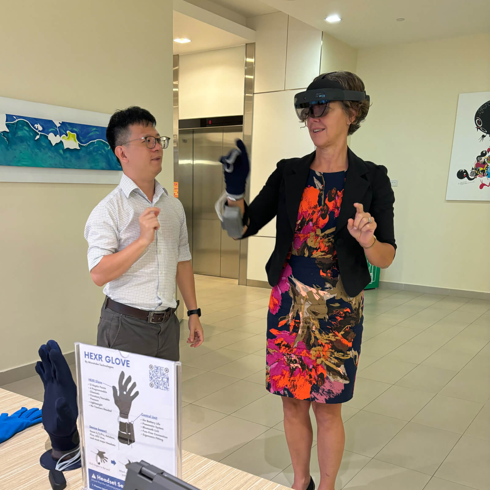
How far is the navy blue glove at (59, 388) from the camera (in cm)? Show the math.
Edges: (51, 339), (65, 451)
Real size ~ 24.3 cm
Size in pixels = sqrt((65 - 51)**2 + (451 - 339)**2) = 113 px
Focal length ~ 450 px
Distance from the camera = focal length * real size / size in pixels = 450 * 24.3 / 113 = 96.8 cm
